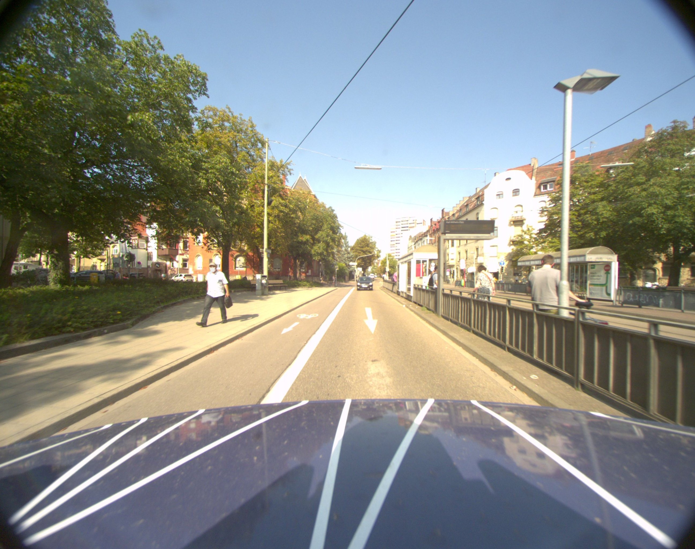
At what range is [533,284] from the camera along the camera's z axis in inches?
163

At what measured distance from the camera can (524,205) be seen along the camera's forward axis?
41.5 m

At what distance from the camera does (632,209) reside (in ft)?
60.1

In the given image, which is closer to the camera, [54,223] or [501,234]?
[54,223]

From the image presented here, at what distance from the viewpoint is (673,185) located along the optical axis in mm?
17713

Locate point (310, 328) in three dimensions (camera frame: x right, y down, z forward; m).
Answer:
(-1.20, 1.58, 7.59)

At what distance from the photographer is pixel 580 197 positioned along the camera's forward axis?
948 inches

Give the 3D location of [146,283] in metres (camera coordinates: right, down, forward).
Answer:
(-11.27, 0.36, 13.62)

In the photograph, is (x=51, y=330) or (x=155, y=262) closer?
(x=51, y=330)

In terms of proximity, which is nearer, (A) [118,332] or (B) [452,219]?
(A) [118,332]

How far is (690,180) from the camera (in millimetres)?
18948

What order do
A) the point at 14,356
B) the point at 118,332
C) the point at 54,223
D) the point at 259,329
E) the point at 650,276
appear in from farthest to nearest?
the point at 650,276 → the point at 54,223 → the point at 259,329 → the point at 118,332 → the point at 14,356

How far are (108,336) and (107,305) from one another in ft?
3.99

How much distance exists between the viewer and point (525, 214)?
41.4 metres

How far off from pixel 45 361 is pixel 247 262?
37.9 metres

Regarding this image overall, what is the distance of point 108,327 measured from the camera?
5376 mm

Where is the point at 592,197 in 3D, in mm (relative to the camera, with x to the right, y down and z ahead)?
(23216, -7619, 23281)

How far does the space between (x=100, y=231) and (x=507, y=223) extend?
51.8 metres

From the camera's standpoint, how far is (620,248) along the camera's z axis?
72.7 ft

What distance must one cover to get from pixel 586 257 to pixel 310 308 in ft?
45.0

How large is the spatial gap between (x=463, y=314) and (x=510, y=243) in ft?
148

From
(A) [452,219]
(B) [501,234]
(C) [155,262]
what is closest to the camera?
(B) [501,234]

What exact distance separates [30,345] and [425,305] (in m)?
10.3
